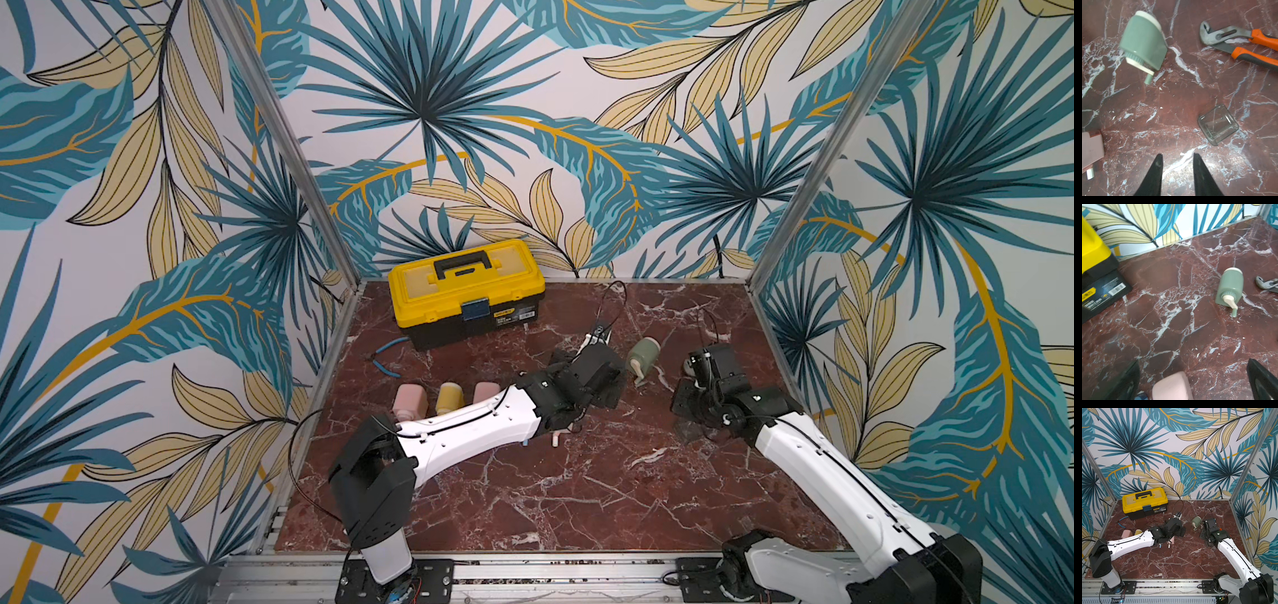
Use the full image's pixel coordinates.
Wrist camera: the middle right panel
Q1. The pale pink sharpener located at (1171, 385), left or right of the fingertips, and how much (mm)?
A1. Left by 37 mm

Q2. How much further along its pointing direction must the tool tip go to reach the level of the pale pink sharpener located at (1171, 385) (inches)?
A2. 1.6 in

